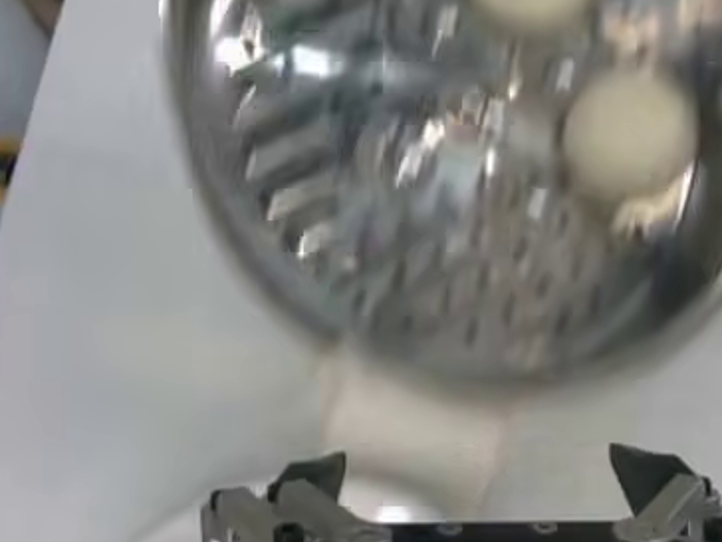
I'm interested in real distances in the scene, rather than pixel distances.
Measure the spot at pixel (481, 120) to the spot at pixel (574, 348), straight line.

around 5.2 inches

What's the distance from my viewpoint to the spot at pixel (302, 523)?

around 6.4 inches

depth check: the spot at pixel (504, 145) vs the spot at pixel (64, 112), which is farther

the spot at pixel (64, 112)

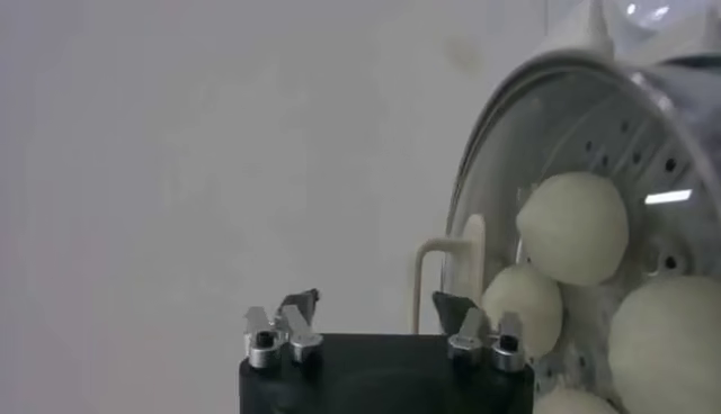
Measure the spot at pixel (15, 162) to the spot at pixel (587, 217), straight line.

around 29.8 inches

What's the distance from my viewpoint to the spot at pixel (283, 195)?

around 22.5 inches

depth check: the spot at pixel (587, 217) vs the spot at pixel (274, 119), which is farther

the spot at pixel (274, 119)

